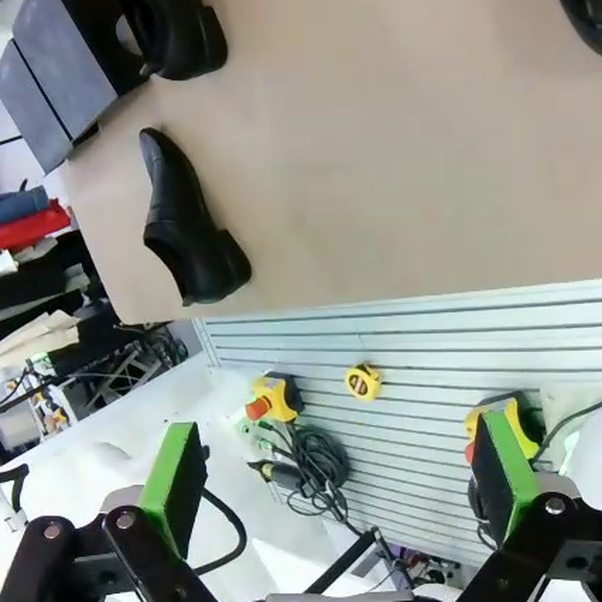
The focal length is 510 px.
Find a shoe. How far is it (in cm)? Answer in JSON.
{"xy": [204, 257], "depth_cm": 65.1}
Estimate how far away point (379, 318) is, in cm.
77.4
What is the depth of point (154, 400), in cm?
207.6
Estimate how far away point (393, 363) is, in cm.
79.3
